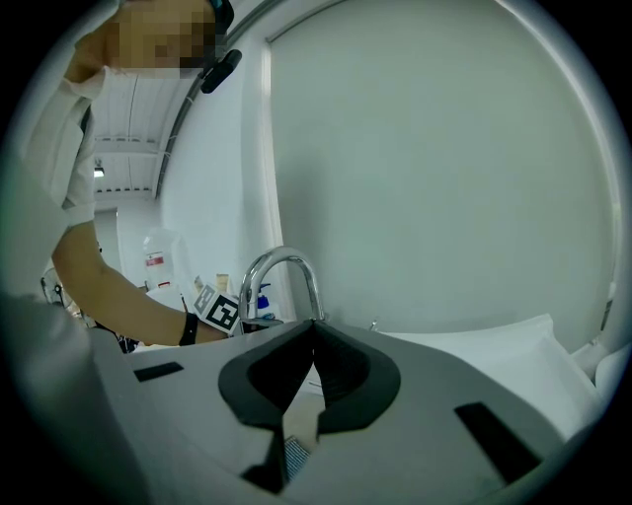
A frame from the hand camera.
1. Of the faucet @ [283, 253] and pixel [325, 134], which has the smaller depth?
Should be the faucet @ [283, 253].
